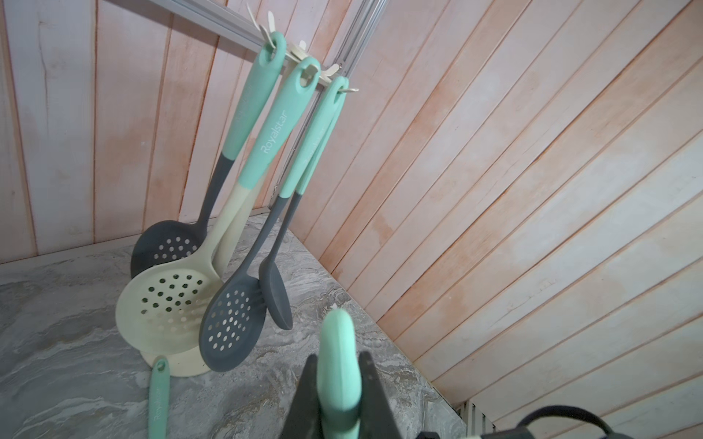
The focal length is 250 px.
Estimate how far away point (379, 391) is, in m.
0.07
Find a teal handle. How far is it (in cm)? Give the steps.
Pixel: (294, 96)
Opposite edges: (249, 189), (312, 57)
Size in the image = √((312 − 249)² + (189 − 57)²) = 146 px
Actual size ≈ 10.8 cm
Depth = focal length × actual size / size in the image = 250 × 10.8 / 146 = 18.5 cm
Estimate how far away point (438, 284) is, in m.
0.60
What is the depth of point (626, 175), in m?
0.42
